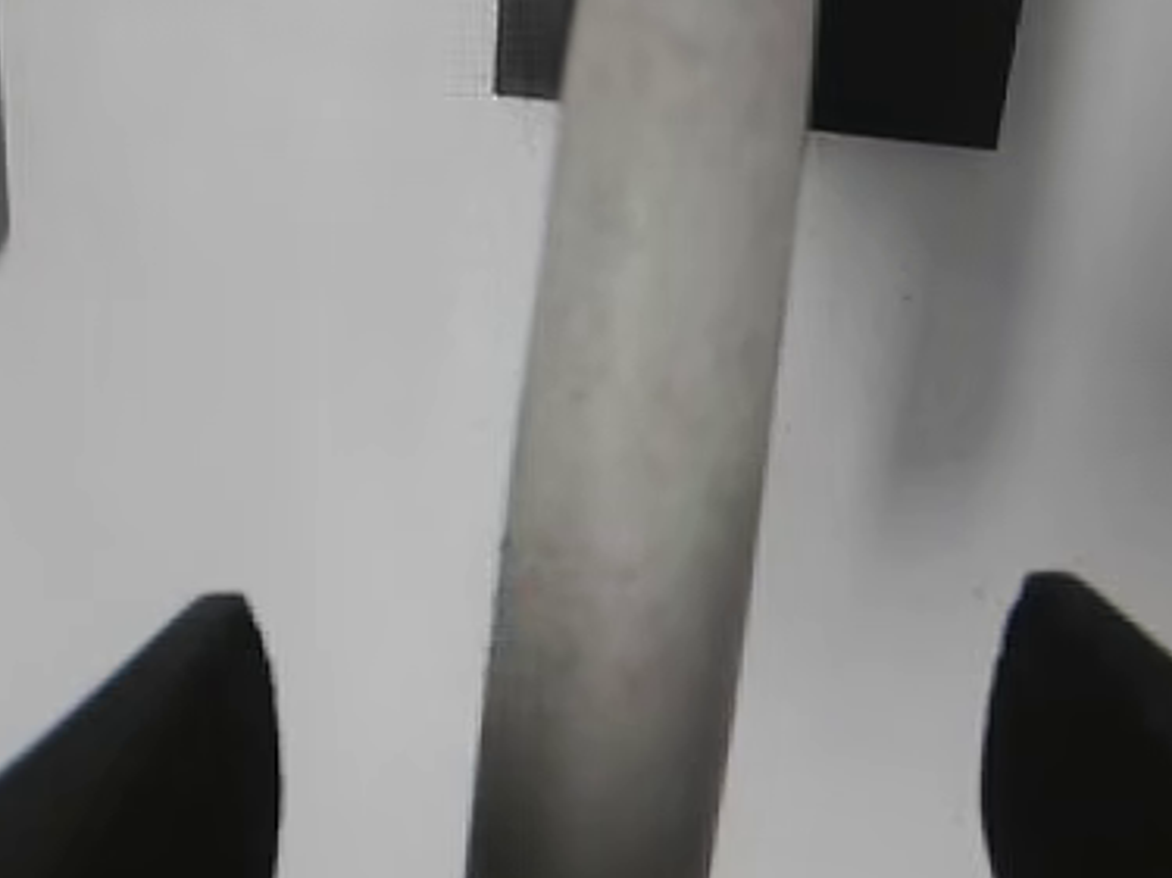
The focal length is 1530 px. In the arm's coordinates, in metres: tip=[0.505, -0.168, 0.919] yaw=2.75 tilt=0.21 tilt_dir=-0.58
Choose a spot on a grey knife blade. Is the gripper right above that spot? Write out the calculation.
Grey knife blade: at (645, 485)
Where the gripper would land: (635, 714)
Error right in the image ~ 0.003 m
Error up in the image ~ 0.023 m
Image right, in the arm's axes = (cos(yaw), sin(yaw)) = (cos(2.75), sin(2.75)) = (-0.924, 0.382)
Image up, in the arm's axes = (-sin(yaw), cos(yaw)) = (-0.382, -0.924)
Move = error right * image right + error up * image up = 0.003 * (-0.924, 0.382) + 0.023 * (-0.382, -0.924) = (-0.012, -0.020) m
Goal = tip + move = (0.505, -0.168) + (-0.012, -0.020) = (0.493, -0.188) m
Distance to move = sqrt((-0.012)**2 + (-0.020)**2) = 0.023 m
Lined up (within 0.02 m)? 0.023 >= 0.02, so no
